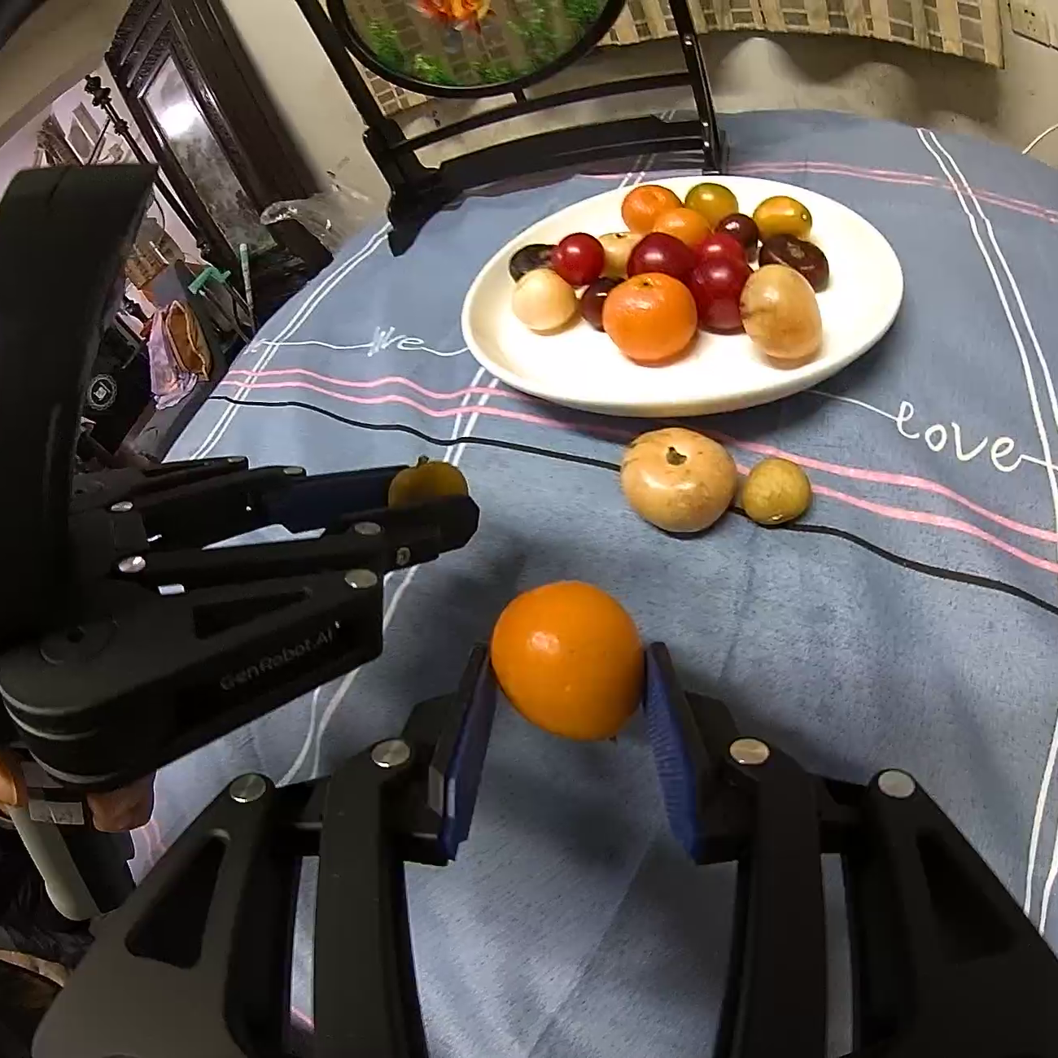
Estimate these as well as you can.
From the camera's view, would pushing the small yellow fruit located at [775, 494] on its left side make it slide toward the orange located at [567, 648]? no
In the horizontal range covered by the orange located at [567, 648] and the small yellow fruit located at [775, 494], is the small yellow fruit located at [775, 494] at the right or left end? right
